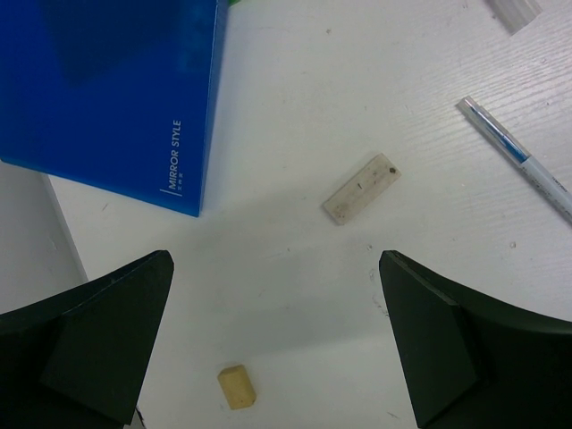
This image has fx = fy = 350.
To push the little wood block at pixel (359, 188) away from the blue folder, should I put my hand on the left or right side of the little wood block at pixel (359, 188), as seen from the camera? left
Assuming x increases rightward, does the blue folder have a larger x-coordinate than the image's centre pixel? no
